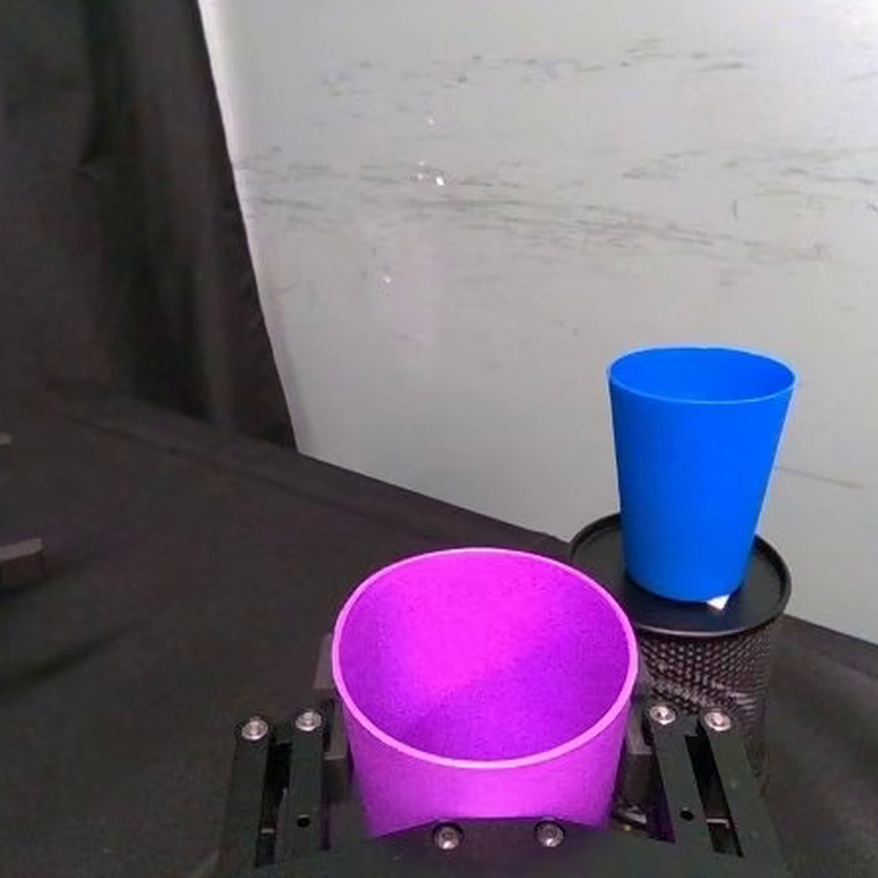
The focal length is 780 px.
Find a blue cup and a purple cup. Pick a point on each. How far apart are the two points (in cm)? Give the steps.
Blue cup: pixel (695, 410), depth ≈ 24.6 cm
Purple cup: pixel (487, 662), depth ≈ 16.2 cm
Gap across the image ≈ 9.0 cm
Depth gap = 24.6 - 16.2 = 8.4 cm
Total distance = √(gap across the image² + depth gap²) = √(9.0² + 8.4²) = 12.3 cm
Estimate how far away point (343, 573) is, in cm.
47.6
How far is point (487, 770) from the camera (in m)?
0.111
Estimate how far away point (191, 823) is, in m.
0.315
